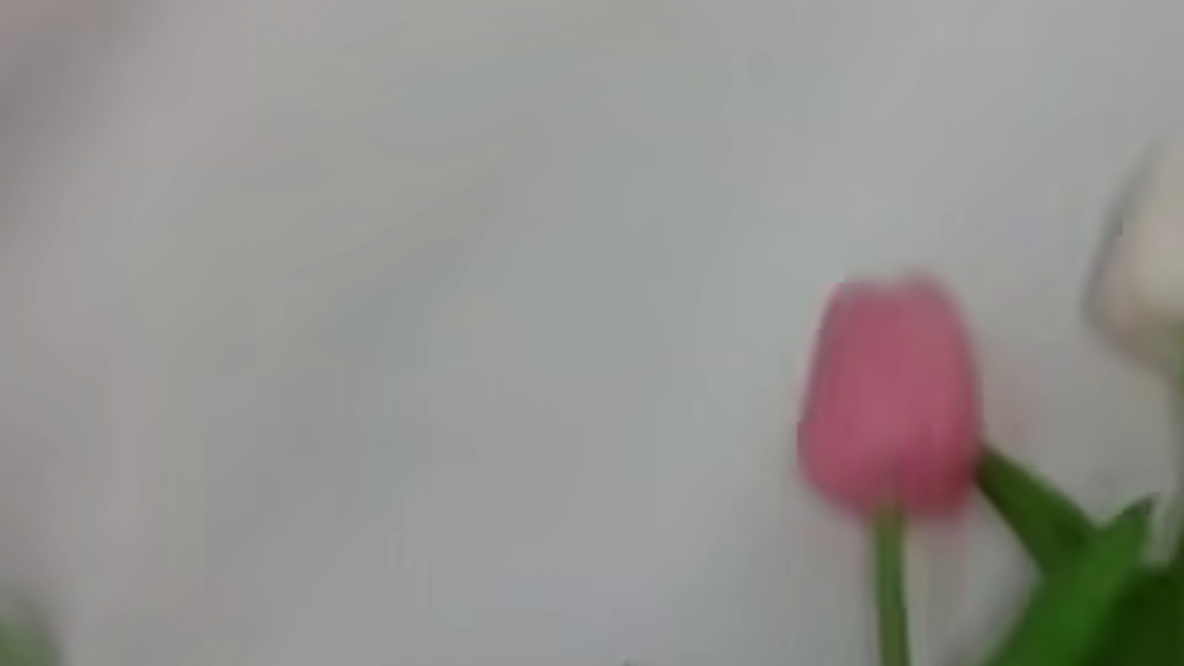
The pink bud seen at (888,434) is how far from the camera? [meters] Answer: The pink bud seen at (888,434) sits about 0.312 m away.
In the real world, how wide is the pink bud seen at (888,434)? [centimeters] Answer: I'd estimate 2.9 cm.
